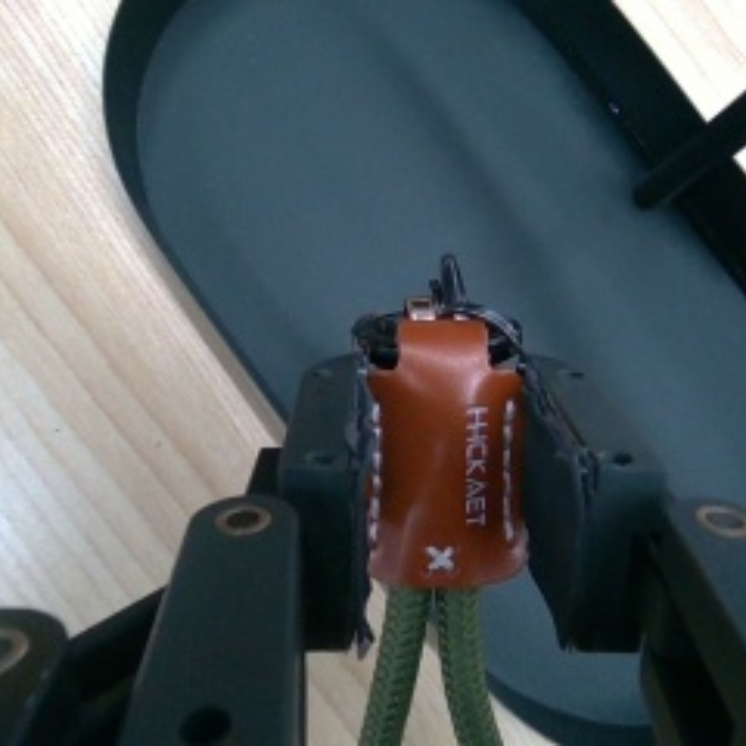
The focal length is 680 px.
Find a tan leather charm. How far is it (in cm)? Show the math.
Position in the image: (446, 529)
Edge pixels: (446, 321), (446, 585)
Apparent size = 585 - 321 = 264 px
Actual size ≈ 3.7 cm
Depth = focal length × actual size / apparent size = 680 × 3.7 / 264 = 9.5 cm
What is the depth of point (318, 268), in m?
0.221
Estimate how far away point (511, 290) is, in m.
0.225
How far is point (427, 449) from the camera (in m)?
0.094
